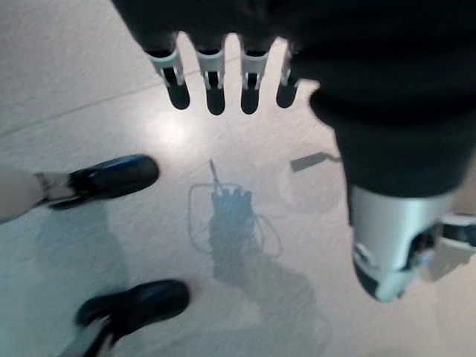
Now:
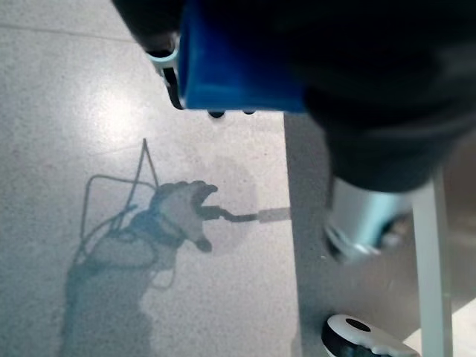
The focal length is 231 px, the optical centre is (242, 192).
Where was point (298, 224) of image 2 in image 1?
hidden
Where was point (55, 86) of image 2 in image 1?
[213, 122]
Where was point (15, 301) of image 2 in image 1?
[238, 252]
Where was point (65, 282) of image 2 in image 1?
[259, 235]
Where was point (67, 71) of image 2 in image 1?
hidden
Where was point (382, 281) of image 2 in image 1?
out of view
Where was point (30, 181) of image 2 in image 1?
[222, 182]
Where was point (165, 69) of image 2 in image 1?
on the gripper
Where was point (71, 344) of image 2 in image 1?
[274, 271]
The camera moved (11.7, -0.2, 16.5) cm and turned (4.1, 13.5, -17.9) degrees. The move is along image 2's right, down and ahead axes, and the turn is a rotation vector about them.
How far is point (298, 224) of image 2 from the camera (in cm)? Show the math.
Match in image 1: hidden, so can't triangulate
Depth by eye ≈ 44.4 cm
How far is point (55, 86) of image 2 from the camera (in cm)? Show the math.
Match in image 1: (213, 122)
Lens distortion: small
With the camera's turn undone = (213, 122) rotated by (-4.1, -13.5, 17.9) degrees = (179, 122)
Parallax in x = 179 - 55 = 124 px
Pixels from centre = 179 - 242 = -63 px
Depth = (focal length · move right - pixels from centre · move ahead) / parallax = (231 · 11.7 - (-63) · 16.5) / 124 = (2702.7 - (-1039.5)) / 124 = 3742.2 / 124 = 30.2 cm
